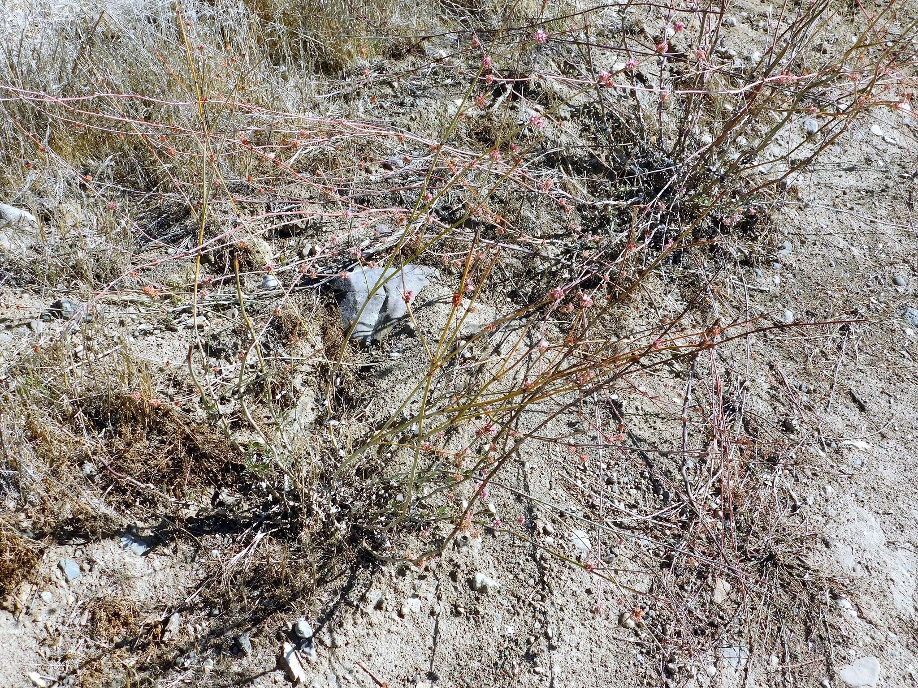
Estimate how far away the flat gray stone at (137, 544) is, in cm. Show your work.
Opposite edges: (120, 540), (150, 547)
Real size: about 9.2 cm
Size in the image = sqrt((150 - 120)^2 + (547 - 540)^2) = 31 px
Focal length: about 640 px
Depth = focal length * real size / size in the image = 640 * 9.2 / 31 = 189.9 cm
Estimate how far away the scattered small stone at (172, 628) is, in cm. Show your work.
Opposite edges: (177, 612), (168, 640)
Real size: about 8.4 cm
Size in the image = sqrt((177 - 168)^2 + (640 - 612)^2) = 29 px
Depth = focal length * real size / size in the image = 640 * 8.4 / 29 = 185.4 cm
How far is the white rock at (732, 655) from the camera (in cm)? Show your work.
Opposite edges: (719, 654), (748, 654)
Real size: about 9.3 cm
Size in the image = 748 - 719 = 29 px
Depth = focal length * real size / size in the image = 640 * 9.3 / 29 = 205.2 cm
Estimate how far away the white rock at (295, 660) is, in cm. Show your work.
Opposite edges: (284, 642), (301, 683)
Real size: about 12.6 cm
Size in the image = sqrt((301 - 284)^2 + (683 - 642)^2) = 44 px
Depth = focal length * real size / size in the image = 640 * 12.6 / 44 = 183.3 cm
